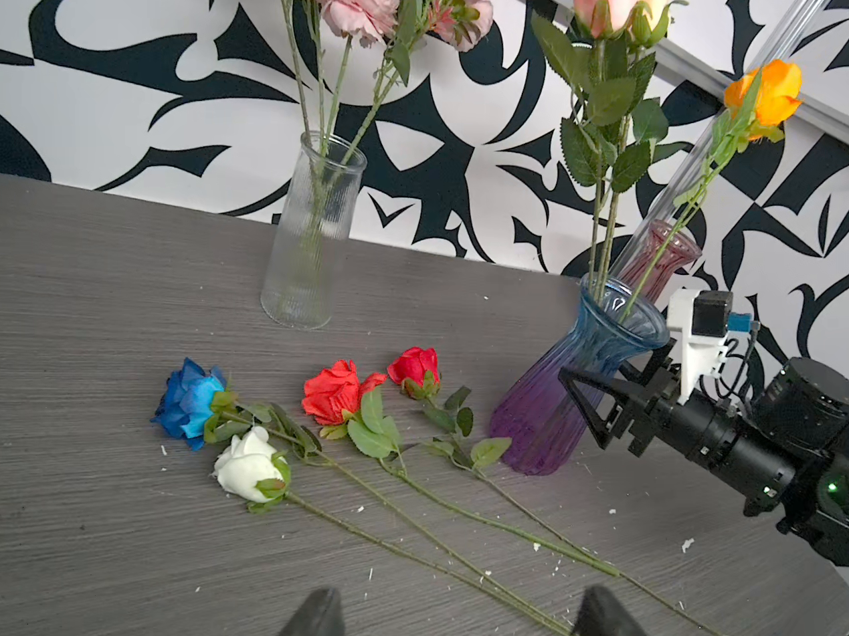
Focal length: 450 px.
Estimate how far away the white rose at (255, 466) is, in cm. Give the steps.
True span ≈ 4.3 cm
Endpoints: (228, 448), (273, 478)
Span in the image = sqrt((273 - 228)^2 + (478 - 448)^2) = 54 px
Distance from the camera = focal length * true span / span in the image = 450 * 4.3 / 54 = 35.8 cm
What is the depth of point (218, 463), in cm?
37.3
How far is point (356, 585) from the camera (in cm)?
38.5
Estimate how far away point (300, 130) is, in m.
0.648
